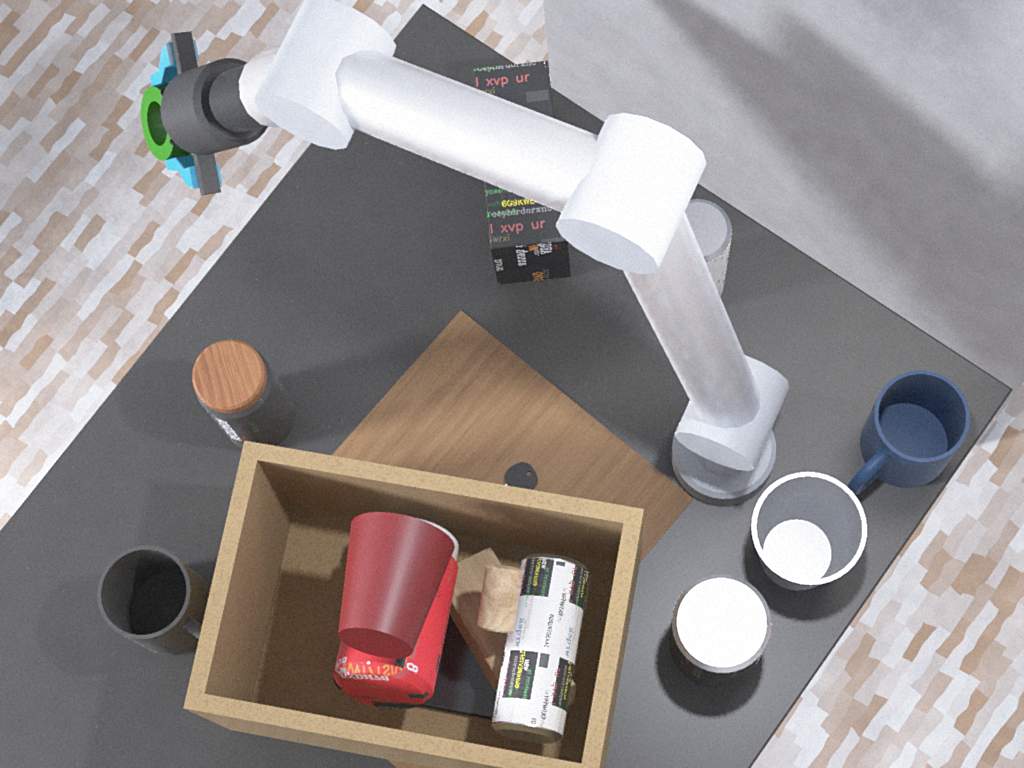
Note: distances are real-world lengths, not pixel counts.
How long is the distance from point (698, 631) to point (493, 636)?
0.536 feet

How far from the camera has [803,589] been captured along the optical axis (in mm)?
1529

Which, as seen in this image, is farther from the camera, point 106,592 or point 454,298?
point 454,298

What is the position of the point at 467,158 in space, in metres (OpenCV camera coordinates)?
(-0.026, -0.131, 1.115)

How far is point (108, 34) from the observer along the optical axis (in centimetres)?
255.8

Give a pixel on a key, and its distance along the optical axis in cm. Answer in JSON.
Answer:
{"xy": [521, 476], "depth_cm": 157.5}

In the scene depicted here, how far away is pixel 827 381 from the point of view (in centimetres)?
158.6

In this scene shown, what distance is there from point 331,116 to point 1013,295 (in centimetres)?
95.5

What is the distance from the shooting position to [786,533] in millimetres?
1551

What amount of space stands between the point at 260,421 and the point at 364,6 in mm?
1160

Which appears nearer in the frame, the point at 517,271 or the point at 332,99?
the point at 332,99

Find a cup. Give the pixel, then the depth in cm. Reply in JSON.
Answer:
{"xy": [391, 582], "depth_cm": 136.4}

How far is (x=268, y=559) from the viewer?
151.4 cm

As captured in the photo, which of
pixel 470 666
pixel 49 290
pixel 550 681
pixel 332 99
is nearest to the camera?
pixel 332 99

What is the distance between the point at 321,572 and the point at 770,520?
14.40 inches

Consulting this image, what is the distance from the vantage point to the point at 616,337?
5.272 ft

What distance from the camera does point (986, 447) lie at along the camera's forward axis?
7.685 ft

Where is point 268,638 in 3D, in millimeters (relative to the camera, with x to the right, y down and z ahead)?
(-197, 206, 1552)

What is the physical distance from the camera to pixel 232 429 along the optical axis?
152.2 cm
